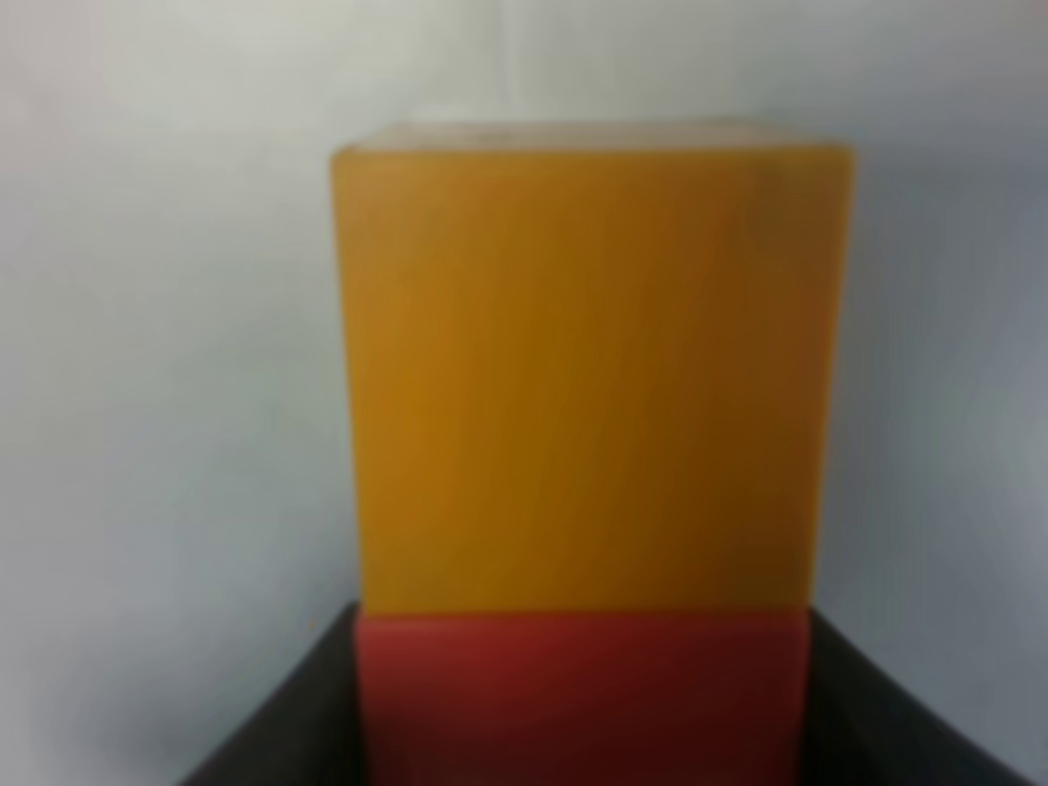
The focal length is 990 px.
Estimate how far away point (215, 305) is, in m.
0.124
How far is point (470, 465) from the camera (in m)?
0.091
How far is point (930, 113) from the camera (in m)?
0.120
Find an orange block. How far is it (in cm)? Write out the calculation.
Pixel: (590, 377)
Opposite edges: (350, 370), (829, 367)
Apparent size = √((829 - 350)² + (370 - 367)²) = 479 px
True size ≈ 4.2 cm
Distance from the camera = focal length × true size / apparent size = 990 × 4.2 / 479 = 8.7 cm
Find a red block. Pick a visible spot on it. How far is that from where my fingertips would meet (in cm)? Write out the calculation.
Where the fingertips would meet: at (548, 642), depth ≈ 12.0 cm
Red block: at (582, 696), depth ≈ 9.9 cm
Forward = object depth - fingertip depth = 9.9 - 12.0 = -2.1 cm
Right of the fingertips ≈ 0.3 cm
Down from the fingertips ≈ 0.0 cm
Total distance = √(forward² + right² + down²) = √((-2.1)² + 0.3² + 0.0²) = 2.1 cm
